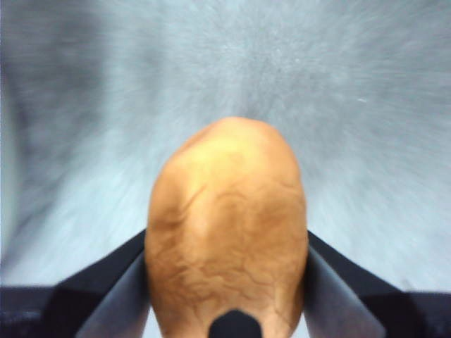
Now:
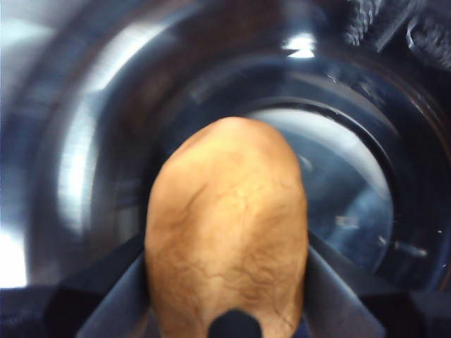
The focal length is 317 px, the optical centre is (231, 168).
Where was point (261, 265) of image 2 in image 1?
moved
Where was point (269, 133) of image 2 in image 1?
moved
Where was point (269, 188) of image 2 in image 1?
moved
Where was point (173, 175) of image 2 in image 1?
moved
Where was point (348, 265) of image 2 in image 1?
on the gripper
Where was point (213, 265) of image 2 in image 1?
moved
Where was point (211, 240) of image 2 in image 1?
moved
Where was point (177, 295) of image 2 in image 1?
moved
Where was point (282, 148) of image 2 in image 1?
moved
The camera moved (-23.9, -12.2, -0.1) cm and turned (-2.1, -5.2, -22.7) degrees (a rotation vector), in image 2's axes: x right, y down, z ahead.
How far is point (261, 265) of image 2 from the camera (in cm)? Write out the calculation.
In image 1: it moved, so can't triangulate
Depth by eye ~ 8.5 cm
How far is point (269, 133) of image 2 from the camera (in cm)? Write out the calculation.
In image 1: it moved, so can't triangulate
Depth by eye ~ 10.3 cm
